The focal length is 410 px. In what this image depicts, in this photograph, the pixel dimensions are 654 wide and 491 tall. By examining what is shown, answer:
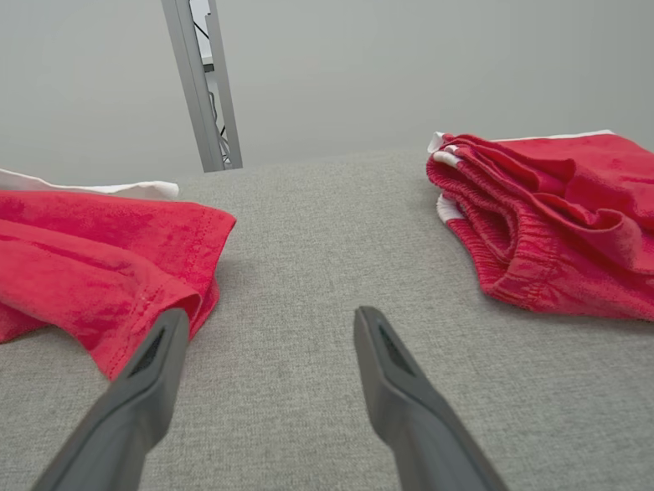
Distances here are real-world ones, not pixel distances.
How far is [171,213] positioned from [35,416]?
109mm

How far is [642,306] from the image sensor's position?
184mm

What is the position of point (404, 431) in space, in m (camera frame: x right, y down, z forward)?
(0.014, 0.033, 0.074)

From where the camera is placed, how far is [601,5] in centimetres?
64.1

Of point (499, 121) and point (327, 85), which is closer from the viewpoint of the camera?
point (327, 85)

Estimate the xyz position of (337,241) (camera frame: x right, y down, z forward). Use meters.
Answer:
(0.006, -0.002, 0.254)

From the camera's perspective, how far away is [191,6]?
56.7 centimetres

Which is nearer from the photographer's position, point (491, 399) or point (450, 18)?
point (491, 399)

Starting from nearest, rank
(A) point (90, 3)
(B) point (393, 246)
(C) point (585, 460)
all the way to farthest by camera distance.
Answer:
(C) point (585, 460) → (B) point (393, 246) → (A) point (90, 3)

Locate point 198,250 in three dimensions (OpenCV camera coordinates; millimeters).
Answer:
(-62, 2, 193)

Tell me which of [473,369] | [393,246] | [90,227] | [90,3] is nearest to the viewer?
[473,369]

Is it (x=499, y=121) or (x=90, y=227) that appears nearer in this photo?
(x=90, y=227)

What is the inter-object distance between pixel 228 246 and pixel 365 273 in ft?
0.285

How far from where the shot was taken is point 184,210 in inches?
7.92

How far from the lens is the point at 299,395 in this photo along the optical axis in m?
0.161

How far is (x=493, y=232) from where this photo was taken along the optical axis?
230 mm

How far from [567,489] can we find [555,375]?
47 millimetres

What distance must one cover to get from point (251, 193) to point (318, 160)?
9.1 centimetres

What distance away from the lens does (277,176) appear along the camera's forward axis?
0.361 meters

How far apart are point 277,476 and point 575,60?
2.460ft

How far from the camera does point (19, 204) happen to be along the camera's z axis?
0.200 m

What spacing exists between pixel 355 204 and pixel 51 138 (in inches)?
22.20

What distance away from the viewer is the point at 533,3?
630mm
